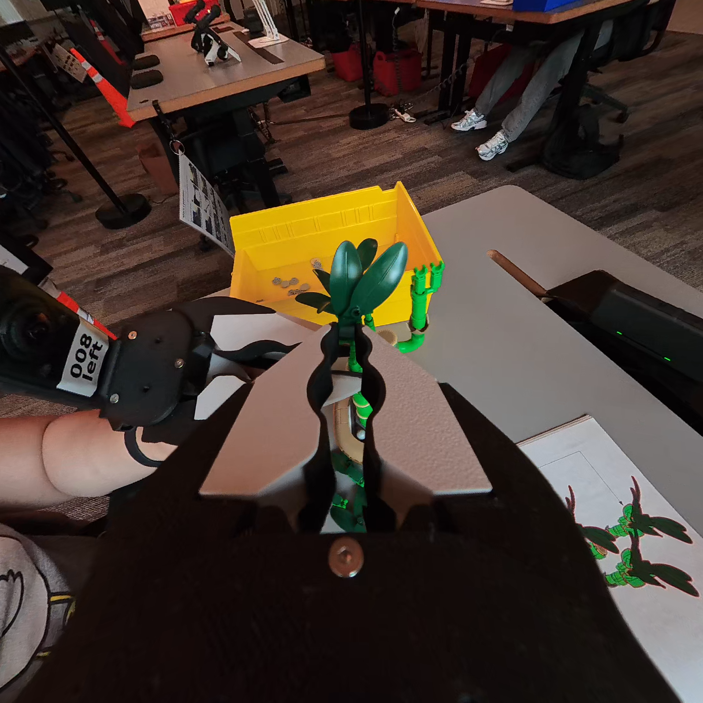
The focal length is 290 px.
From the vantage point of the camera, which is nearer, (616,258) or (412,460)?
(412,460)

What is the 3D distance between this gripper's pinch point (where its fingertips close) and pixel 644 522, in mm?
329

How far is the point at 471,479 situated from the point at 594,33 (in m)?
2.47

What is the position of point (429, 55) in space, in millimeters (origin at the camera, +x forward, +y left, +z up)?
(3181, -839, 3197)

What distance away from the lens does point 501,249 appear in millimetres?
495

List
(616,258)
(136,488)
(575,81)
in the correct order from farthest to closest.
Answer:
(575,81) > (616,258) > (136,488)

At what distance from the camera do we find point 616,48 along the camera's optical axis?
5.708 ft

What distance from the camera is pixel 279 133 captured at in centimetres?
287.8

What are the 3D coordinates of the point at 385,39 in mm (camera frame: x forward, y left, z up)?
(2867, -326, 3031)

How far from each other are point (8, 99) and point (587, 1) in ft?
12.38

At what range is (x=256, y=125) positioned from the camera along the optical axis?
292.6 centimetres

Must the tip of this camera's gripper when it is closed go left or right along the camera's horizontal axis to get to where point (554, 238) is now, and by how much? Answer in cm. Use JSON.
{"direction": "right", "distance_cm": 34.0}

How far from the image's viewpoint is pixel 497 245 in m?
0.50

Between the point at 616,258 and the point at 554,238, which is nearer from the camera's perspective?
the point at 616,258

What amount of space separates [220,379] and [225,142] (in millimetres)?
1785

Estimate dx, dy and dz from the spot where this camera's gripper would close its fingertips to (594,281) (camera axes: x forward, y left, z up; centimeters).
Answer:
(27.3, -35.3, 8.8)

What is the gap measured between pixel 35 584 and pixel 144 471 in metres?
0.12

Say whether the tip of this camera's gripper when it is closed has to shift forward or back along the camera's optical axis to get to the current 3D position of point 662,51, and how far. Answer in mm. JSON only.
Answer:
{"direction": "forward", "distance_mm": 2621}

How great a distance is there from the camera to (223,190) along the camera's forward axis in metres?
1.82

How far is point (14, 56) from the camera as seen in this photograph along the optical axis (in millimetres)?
3778

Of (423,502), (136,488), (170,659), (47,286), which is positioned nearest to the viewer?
(170,659)

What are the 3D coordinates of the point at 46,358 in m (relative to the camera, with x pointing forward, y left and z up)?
(0.135, 0.140, -0.003)

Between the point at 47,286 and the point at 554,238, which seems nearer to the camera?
the point at 554,238

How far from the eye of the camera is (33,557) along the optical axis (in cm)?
27.5

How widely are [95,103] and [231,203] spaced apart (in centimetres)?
522.7

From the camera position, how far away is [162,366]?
0.575 feet

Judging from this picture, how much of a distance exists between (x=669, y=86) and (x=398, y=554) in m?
3.99
